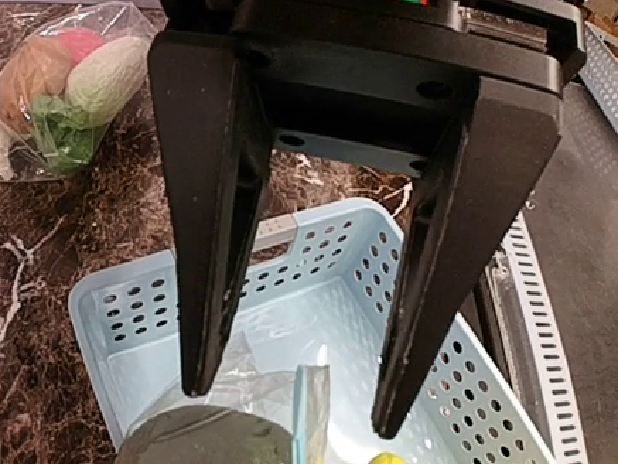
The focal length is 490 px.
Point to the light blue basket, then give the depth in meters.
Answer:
(512,459), 0.263 meters

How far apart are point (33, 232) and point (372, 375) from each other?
0.282 meters

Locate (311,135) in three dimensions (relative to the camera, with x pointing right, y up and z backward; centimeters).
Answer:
(0.1, 2.7, -13.4)

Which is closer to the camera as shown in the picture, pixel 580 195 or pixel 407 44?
pixel 407 44

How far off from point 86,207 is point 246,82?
31.5 centimetres

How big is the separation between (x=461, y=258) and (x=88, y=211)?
34.4 cm

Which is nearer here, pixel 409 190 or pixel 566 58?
pixel 566 58

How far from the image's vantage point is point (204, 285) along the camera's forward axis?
98 millimetres

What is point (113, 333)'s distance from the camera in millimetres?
280

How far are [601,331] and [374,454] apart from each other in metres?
0.278

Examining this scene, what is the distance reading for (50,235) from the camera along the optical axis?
34.3 centimetres

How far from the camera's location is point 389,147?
131 mm

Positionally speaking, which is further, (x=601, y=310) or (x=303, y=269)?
(x=601, y=310)

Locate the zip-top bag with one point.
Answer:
[258,388]

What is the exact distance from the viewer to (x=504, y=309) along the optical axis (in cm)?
40.2

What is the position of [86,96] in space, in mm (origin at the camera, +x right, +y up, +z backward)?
(-163, 100, -324)

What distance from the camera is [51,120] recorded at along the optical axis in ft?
0.973

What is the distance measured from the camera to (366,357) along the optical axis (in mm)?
344

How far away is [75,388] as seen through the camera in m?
0.282
